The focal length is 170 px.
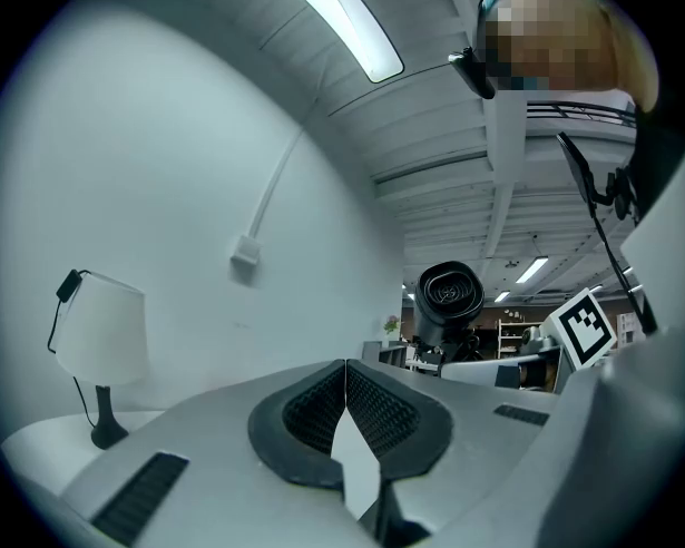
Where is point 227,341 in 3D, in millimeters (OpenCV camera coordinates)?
(-400, 233, 497)

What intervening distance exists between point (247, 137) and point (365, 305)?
1270 millimetres

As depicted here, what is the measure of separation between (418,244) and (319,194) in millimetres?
2286

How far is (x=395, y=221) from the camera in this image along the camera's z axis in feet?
6.941

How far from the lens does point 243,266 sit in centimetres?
57.1

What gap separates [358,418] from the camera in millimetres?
83

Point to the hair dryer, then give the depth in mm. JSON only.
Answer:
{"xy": [449, 296], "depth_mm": 143}

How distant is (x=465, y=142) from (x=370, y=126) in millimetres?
783

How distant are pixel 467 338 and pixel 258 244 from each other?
2.149 feet

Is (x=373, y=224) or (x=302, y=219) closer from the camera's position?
(x=302, y=219)

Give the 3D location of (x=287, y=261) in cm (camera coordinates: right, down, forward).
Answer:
(-24.7, -5.8, 73.9)

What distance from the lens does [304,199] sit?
835mm

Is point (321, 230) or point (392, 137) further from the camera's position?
point (392, 137)

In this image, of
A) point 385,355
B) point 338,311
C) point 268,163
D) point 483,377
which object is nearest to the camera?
point 483,377

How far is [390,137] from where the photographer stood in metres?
1.128

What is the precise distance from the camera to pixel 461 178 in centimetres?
114.9

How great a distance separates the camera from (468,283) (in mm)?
141

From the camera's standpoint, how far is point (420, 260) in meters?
3.243
